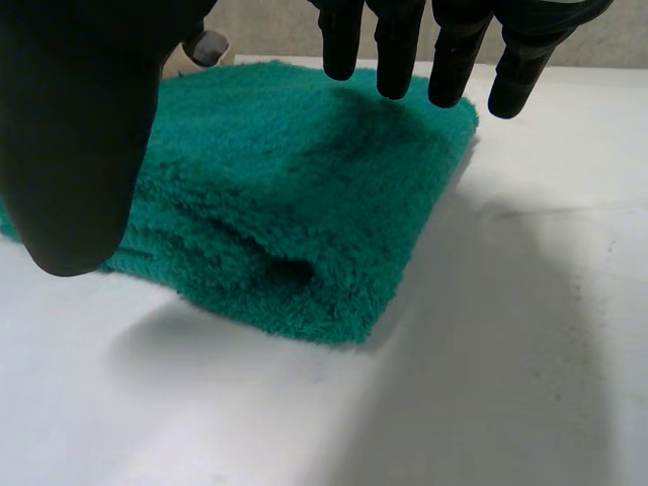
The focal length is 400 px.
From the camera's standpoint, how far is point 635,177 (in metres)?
0.209

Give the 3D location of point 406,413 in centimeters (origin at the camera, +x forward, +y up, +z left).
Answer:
(9.9, -4.3, -2.1)

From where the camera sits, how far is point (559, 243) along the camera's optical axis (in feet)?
0.520

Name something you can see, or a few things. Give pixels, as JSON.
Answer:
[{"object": "towel", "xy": [293, 203]}]

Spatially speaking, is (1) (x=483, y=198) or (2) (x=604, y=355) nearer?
(2) (x=604, y=355)

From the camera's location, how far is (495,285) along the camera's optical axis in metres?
0.139

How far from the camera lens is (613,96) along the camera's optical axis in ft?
1.191

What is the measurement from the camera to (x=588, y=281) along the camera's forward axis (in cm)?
13.7

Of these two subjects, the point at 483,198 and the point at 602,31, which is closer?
the point at 483,198

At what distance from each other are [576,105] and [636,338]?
29.6 cm

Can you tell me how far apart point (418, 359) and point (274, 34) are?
821mm

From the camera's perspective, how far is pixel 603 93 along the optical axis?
376 mm

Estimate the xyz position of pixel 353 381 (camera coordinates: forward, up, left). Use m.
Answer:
(0.109, -0.039, -0.009)

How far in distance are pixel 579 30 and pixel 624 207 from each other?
0.491 metres

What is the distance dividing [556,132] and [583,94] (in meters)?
0.144

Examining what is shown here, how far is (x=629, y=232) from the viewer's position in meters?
0.164

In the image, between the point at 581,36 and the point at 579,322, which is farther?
the point at 581,36

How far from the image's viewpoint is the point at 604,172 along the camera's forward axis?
0.216m
